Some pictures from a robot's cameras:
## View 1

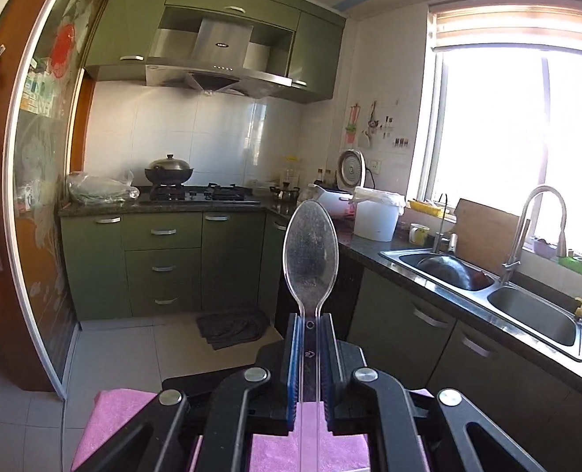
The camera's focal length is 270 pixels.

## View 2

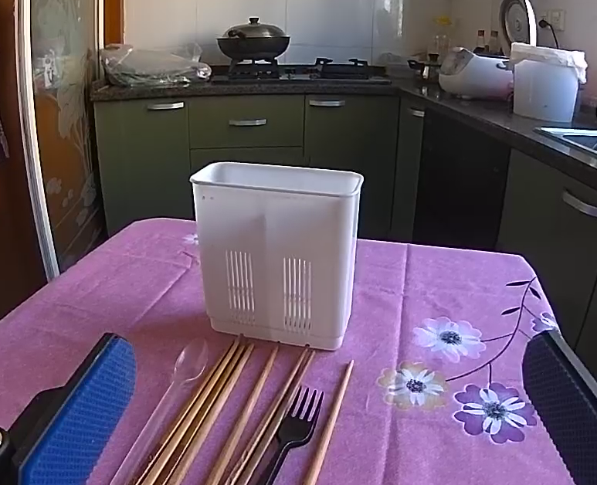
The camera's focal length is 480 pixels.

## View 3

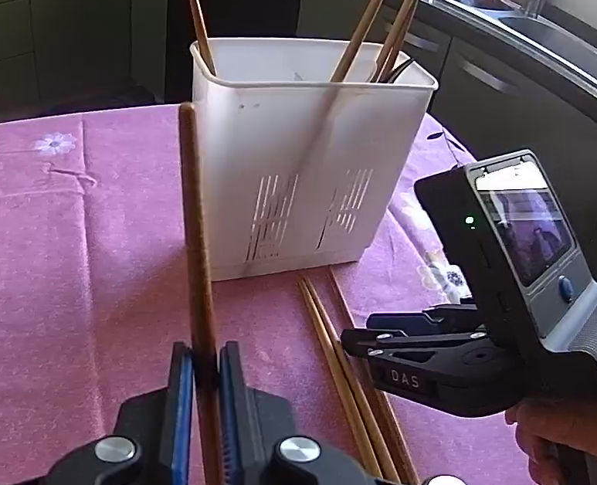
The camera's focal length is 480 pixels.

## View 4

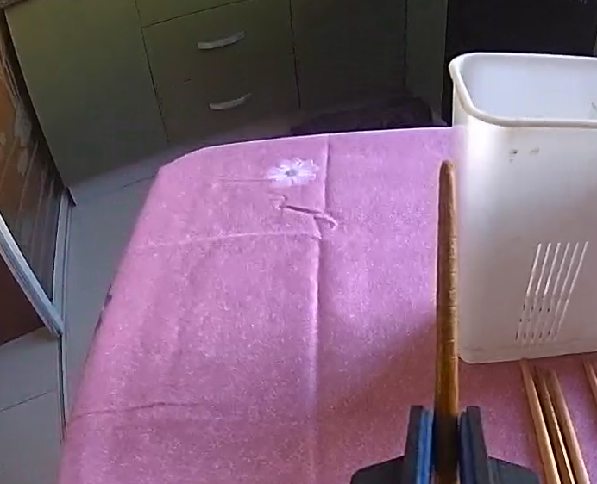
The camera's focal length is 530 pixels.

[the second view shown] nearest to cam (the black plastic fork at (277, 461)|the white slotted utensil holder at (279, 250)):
black plastic fork
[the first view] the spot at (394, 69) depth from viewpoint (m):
1.41
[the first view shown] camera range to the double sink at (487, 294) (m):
0.68
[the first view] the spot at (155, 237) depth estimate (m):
1.40
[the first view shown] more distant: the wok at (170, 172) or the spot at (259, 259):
spot at (259, 259)
